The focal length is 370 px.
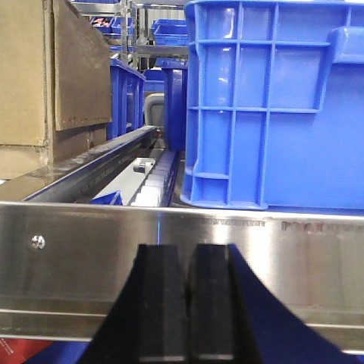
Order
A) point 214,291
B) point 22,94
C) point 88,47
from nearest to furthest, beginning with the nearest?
point 214,291
point 22,94
point 88,47

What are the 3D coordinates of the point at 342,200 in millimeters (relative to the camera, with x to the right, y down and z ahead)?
(127, 15, 296)

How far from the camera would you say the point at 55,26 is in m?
0.373

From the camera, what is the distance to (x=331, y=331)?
9.84 inches

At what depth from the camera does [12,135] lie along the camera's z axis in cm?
38.3

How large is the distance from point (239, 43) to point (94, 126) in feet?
1.110

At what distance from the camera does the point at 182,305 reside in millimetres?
85

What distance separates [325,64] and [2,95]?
30.2cm

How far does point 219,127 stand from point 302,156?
0.069 m

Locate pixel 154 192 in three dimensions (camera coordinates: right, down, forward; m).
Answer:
(-0.031, 0.011, 0.416)

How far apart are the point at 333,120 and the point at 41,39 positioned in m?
0.281

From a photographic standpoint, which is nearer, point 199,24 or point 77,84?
point 199,24

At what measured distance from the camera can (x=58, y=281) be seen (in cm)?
24.2

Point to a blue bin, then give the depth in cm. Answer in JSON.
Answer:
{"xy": [308, 106], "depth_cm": 28.1}

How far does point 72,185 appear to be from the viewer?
1.105ft

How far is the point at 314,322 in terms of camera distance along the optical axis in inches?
9.85

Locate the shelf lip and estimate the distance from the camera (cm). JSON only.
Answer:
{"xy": [95, 242], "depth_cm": 24.1}

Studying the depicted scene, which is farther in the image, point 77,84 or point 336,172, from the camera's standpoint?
point 77,84

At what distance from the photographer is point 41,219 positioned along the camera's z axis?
0.236 meters
